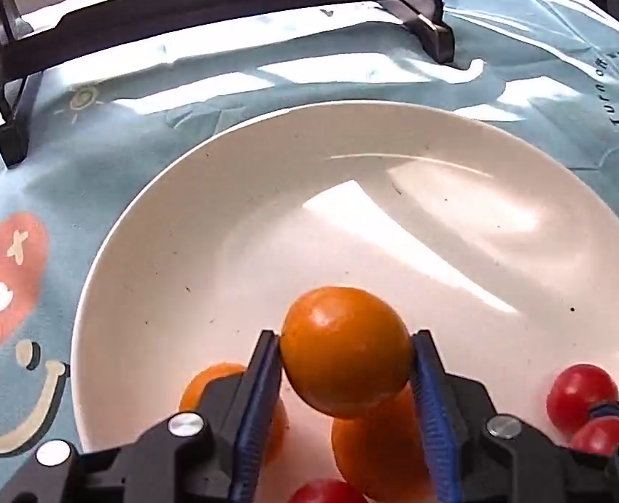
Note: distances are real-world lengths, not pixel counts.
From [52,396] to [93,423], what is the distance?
2.05 inches

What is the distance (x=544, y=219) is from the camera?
217 millimetres

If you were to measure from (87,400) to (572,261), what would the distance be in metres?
0.230

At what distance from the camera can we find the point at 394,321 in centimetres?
11.2

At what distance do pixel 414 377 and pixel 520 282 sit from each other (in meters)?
0.121

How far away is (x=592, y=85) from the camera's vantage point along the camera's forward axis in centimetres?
30.5

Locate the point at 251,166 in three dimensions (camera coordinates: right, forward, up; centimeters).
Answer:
(-3.0, 22.5, 4.3)

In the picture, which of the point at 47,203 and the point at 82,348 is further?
the point at 47,203

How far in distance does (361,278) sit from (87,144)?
19.0cm

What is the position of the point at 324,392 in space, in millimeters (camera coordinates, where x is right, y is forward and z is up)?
(3, 107, -35)

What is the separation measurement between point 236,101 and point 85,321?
0.174 metres

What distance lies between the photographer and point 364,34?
33.9 centimetres

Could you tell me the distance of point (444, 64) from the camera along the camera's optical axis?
33.4cm

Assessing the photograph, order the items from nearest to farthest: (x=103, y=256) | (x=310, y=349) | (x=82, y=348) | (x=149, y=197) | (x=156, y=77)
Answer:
(x=310, y=349)
(x=82, y=348)
(x=103, y=256)
(x=149, y=197)
(x=156, y=77)

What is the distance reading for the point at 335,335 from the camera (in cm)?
10.6

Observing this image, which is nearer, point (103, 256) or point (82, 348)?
point (82, 348)

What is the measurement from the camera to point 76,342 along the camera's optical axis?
5.97 inches

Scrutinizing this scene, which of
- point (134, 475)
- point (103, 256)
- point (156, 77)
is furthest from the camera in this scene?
point (156, 77)

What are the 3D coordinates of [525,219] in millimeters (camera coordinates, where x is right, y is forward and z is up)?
(116, 221, 16)

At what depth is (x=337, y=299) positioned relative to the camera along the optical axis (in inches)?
4.47

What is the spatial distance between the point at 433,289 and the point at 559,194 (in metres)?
0.090

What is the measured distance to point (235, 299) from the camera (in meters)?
0.198

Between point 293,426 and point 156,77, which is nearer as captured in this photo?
point 293,426
